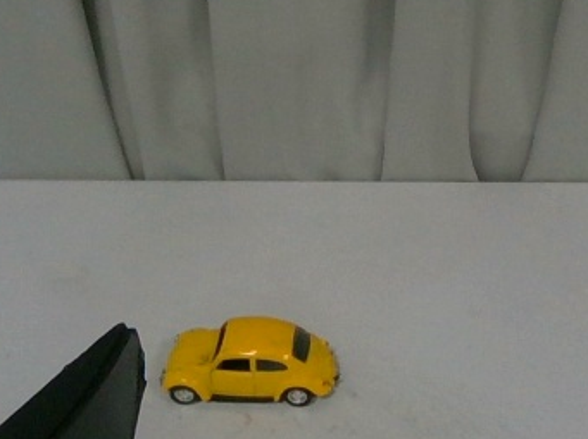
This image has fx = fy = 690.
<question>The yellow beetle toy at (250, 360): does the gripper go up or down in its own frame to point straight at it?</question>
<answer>down</answer>
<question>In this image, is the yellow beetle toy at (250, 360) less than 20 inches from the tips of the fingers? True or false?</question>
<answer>true</answer>
